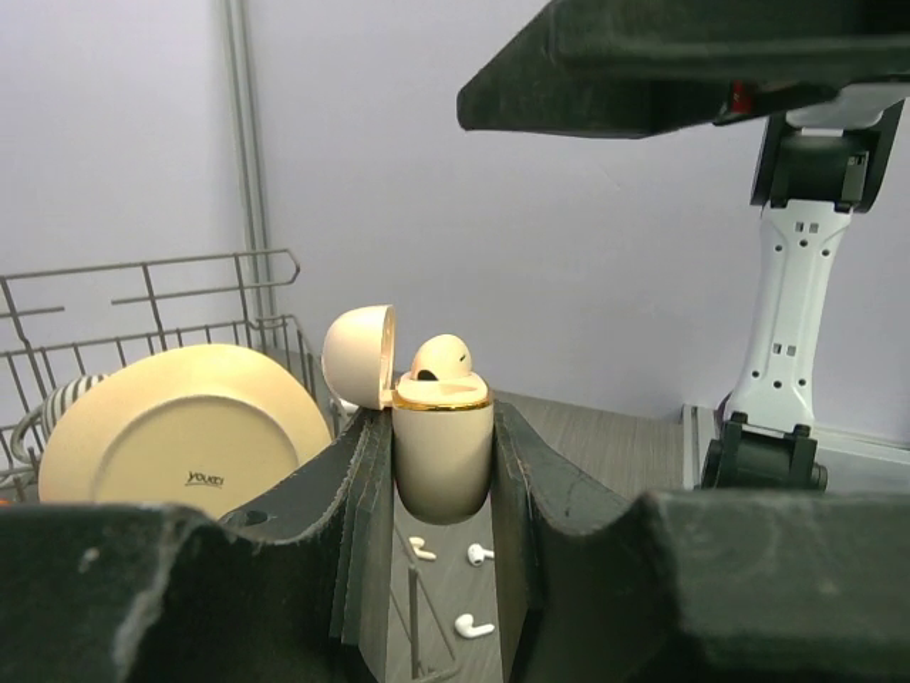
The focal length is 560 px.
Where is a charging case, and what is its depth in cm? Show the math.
Position in the image: (441, 419)
Edge pixels: (359, 309), (483, 503)
Size in pixels = √((483 - 359)² + (503 - 309)²) = 230 px
True size ≈ 5.0 cm
Distance = focal length · true size / size in pixels = 560 · 5.0 / 230 = 12.2 cm
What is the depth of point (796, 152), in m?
0.452
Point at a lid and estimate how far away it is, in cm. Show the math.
Position in the image: (359, 349)
Edge pixels: (354, 403), (361, 308)
Size in pixels = √((361 - 354)² + (403 - 308)²) = 95 px
True size ≈ 2.0 cm
Distance = focal length · true size / size in pixels = 560 · 2.0 / 95 = 11.8 cm
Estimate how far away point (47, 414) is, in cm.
51.4
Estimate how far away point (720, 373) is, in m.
0.768
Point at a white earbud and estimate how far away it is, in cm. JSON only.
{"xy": [465, 629], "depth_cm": 44.1}
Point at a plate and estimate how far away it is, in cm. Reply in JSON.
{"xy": [201, 426], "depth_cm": 39.1}
